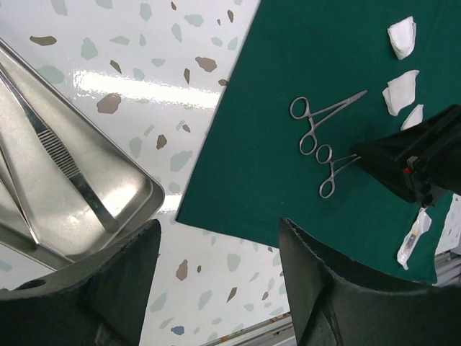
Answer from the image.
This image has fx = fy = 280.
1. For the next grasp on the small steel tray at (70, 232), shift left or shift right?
Left
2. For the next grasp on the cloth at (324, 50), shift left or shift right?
Right
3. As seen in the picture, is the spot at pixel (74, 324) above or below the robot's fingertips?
Below
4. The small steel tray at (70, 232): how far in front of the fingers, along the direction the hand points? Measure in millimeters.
Approximately 27 mm
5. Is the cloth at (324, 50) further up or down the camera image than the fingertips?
Up
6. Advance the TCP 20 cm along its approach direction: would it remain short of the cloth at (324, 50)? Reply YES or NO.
YES
